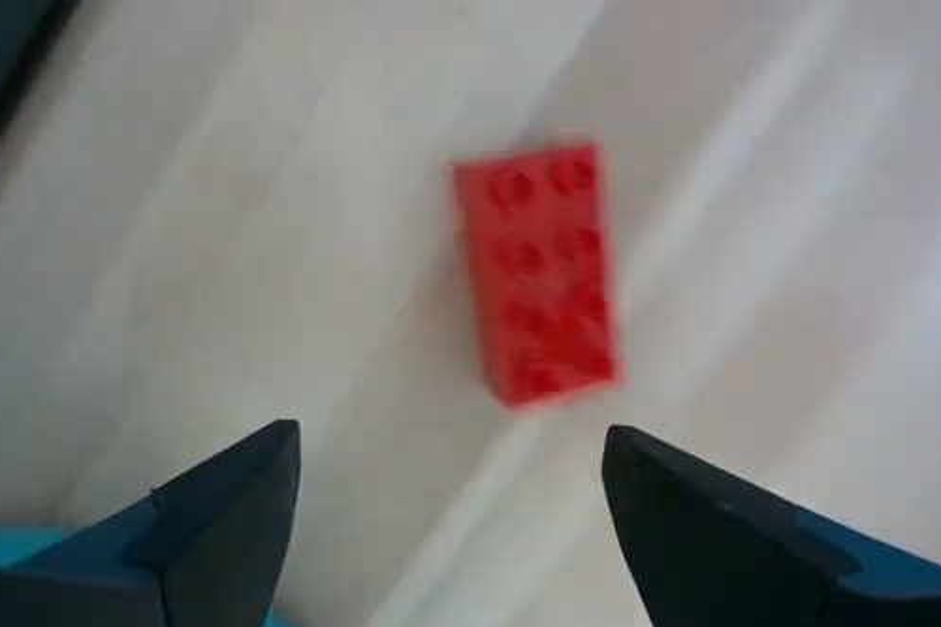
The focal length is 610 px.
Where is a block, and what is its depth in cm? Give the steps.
Pixel: (539, 270)
Edges: (524, 150), (555, 395)
Span in the image = √((555 − 524)² + (395 − 150)²) = 247 px
Physical span ≈ 6.2 cm
Depth = focal length × physical span / span in the image = 610 × 6.2 / 247 = 15.3 cm
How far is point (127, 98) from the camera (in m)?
0.14
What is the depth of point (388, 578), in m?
0.18
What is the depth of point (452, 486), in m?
0.18
